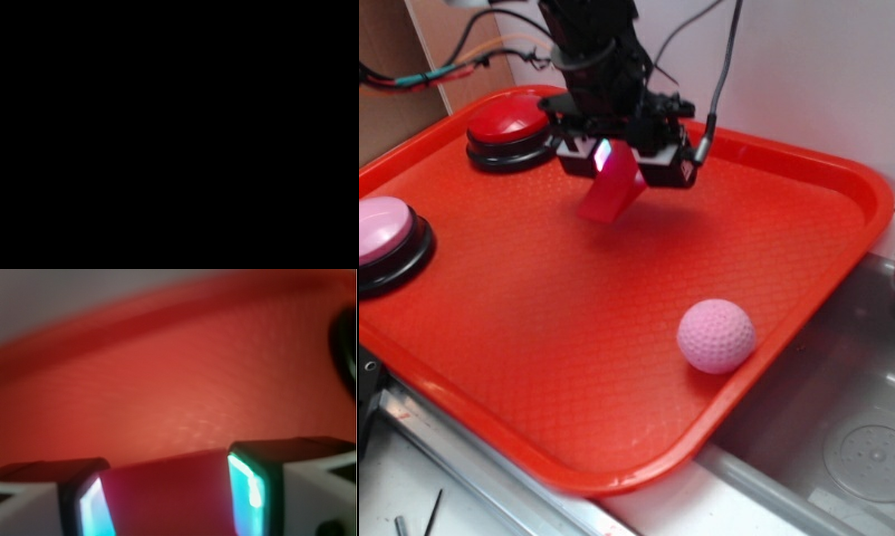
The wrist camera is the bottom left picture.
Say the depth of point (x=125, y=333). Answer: About 11.1 centimetres.
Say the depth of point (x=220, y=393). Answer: About 10.5 centimetres.
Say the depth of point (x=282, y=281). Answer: About 11.0 centimetres.
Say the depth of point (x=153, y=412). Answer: About 10.5 centimetres.
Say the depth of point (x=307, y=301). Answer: About 11.0 centimetres.
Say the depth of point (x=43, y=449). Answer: About 10.4 centimetres.
